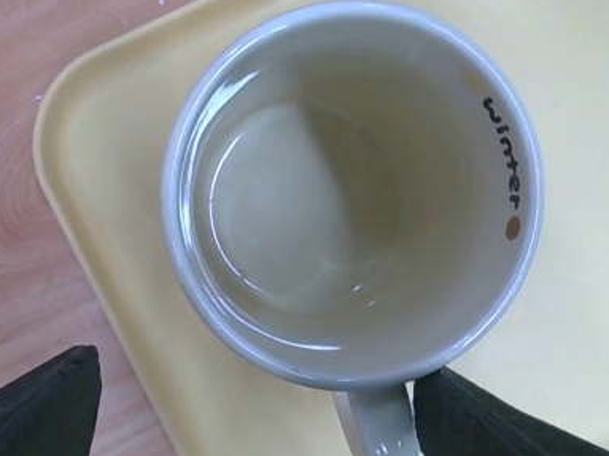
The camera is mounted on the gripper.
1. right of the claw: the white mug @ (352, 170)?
Yes
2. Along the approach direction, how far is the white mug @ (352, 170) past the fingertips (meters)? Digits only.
0.081
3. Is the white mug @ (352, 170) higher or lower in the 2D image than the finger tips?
Higher
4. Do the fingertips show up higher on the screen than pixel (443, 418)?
Yes
